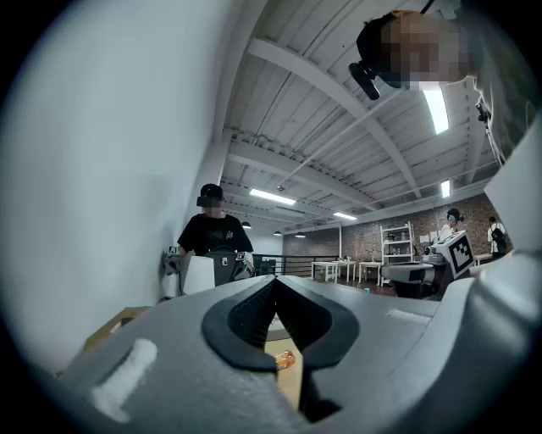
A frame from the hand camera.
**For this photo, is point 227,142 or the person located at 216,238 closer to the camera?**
The person located at 216,238.

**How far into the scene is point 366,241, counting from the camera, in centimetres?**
416.1 centimetres.

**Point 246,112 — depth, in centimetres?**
154.5 centimetres.

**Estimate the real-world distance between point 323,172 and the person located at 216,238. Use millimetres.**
2819 millimetres.

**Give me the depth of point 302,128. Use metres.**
1.773 metres.

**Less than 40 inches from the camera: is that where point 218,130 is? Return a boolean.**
False

